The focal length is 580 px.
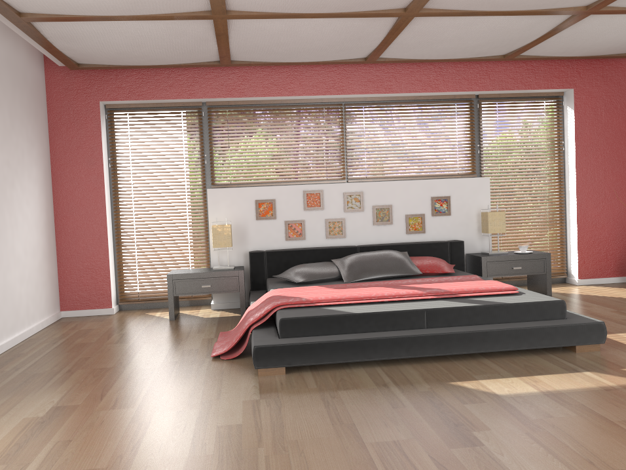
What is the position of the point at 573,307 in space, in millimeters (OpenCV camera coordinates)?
(2277, 629, 5105)

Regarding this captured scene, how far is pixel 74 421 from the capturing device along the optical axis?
279cm

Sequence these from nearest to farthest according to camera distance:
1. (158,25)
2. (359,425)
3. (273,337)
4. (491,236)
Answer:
(359,425) → (273,337) → (158,25) → (491,236)

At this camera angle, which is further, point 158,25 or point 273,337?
point 158,25

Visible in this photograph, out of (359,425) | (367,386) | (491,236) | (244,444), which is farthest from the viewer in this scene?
(491,236)

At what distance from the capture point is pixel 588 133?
20.5 ft

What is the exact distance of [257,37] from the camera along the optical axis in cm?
462

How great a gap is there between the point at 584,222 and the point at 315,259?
117 inches

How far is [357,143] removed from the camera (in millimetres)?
6157

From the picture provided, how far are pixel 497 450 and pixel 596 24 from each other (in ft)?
12.9

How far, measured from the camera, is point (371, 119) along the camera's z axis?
6215 millimetres

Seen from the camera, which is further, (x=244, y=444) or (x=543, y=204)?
(x=543, y=204)

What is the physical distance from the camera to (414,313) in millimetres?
3636

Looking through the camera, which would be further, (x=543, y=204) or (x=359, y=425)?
(x=543, y=204)

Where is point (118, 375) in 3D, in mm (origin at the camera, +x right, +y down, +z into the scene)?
(-1200, 863, 3561)

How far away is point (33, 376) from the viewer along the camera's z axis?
361 centimetres

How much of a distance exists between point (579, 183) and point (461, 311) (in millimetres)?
3390

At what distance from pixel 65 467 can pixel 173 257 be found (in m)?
3.78

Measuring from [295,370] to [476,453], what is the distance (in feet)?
4.72

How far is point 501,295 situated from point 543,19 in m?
2.25

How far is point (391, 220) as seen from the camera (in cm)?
593

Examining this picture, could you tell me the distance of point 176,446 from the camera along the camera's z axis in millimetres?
2446

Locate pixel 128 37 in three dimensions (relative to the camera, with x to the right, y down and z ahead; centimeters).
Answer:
(-141, -151, 442)
